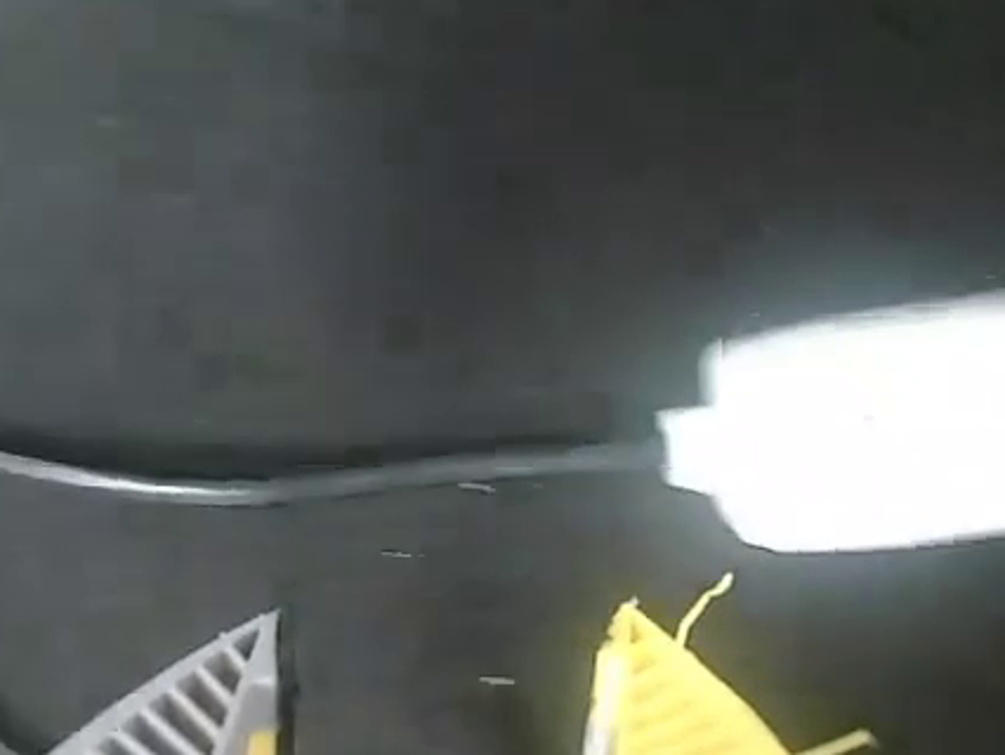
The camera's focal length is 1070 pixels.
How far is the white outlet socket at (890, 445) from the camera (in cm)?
16.5
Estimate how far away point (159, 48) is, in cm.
15.4
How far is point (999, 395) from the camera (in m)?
0.150
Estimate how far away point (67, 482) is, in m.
0.175
